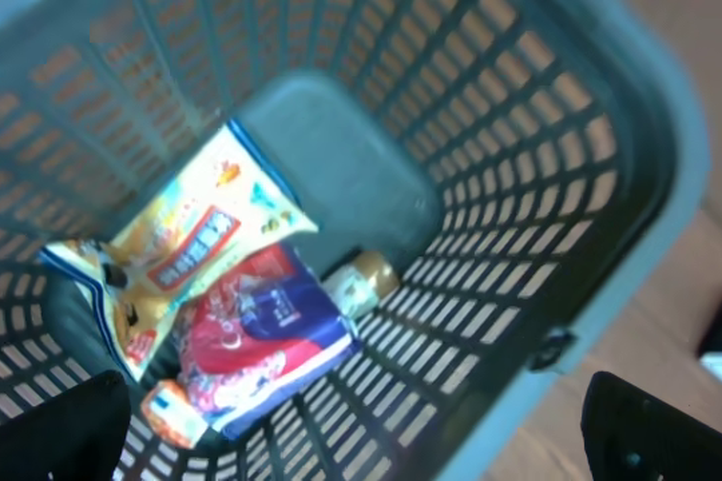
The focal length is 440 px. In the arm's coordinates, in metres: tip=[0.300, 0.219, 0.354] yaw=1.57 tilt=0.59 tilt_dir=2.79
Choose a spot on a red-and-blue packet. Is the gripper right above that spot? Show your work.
Red-and-blue packet: pixel (261, 340)
Where the gripper would land: (275, 315)
Error right in the image: about -0.010 m
Error up in the image: about -0.016 m
Image right, in the arm's axes = (cos(yaw), sin(yaw)) = (cos(1.57), sin(1.57)) = (0.001, 1.000)
Image up, in the arm's axes = (-sin(yaw), cos(yaw)) = (-1.000, 0.001)
Move = error right * image right + error up * image up = -0.010 * (0.001, 1.000) + (-0.016) * (-1.000, 0.001) = (0.016, -0.010) m
New position = tip + move = (0.300, 0.219) + (0.016, -0.010) = (0.316, 0.209) m
Distance to move = sqrt(0.016^2 + (-0.010)^2) = 0.019 m
Lined up (within 0.02 m)? 0.019 < 0.02, so yes
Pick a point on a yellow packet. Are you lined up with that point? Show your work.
Yellow packet: pixel (185, 234)
Where the gripper would land: (275, 315)
Error right in the image: about -0.075 m
Error up in the image: about 0.065 m
Image right, in the arm's axes = (cos(yaw), sin(yaw)) = (cos(1.57), sin(1.57)) = (0.001, 1.000)
Image up, in the arm's axes = (-sin(yaw), cos(yaw)) = (-1.000, 0.001)
Move = error right * image right + error up * image up = -0.075 * (0.001, 1.000) + 0.065 * (-1.000, 0.001) = (-0.065, -0.075) m
New position = tip + move = (0.300, 0.219) + (-0.065, -0.075) = (0.235, 0.144) m
Distance to move = sqrt((-0.065)^2 + (-0.075)^2) = 0.099 m
Lined up (within 0.02 m)? 0.099 >= 0.02, so no
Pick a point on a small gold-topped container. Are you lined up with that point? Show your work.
Small gold-topped container: pixel (361, 279)
Where the gripper would land: (275, 315)
Error right in the image: about 0.081 m
Error up in the image: about 0.028 m
Image right, in the arm's axes = (cos(yaw), sin(yaw)) = (cos(1.57), sin(1.57)) = (0.001, 1.000)
Image up, in the arm's axes = (-sin(yaw), cos(yaw)) = (-1.000, 0.001)
Move = error right * image right + error up * image up = 0.081 * (0.001, 1.000) + 0.028 * (-1.000, 0.001) = (-0.028, 0.081) m
New position = tip + move = (0.300, 0.219) + (-0.028, 0.081) = (0.272, 0.300) m
Distance to move = sqrt((-0.028)^2 + 0.081^2) = 0.086 m
Lined up (within 0.02 m)? 0.086 >= 0.02, so no
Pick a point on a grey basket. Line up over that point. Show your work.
Grey basket: pixel (562, 201)
Where the gripper would land: (275, 315)
Error right in the image: about 0.184 m
Error up in the image: about 0.082 m
Image right, in the arm's axes = (cos(yaw), sin(yaw)) = (cos(1.57), sin(1.57)) = (0.001, 1.000)
Image up, in the arm's axes = (-sin(yaw), cos(yaw)) = (-1.000, 0.001)
Move = error right * image right + error up * image up = 0.184 * (0.001, 1.000) + 0.082 * (-1.000, 0.001) = (-0.082, 0.184) m
New position = tip + move = (0.300, 0.219) + (-0.082, 0.184) = (0.218, 0.403) m
Distance to move = sqrt((-0.082)^2 + 0.184^2) = 0.201 m
Lined up already (within 0.02 m)? 0.201 >= 0.02, so no
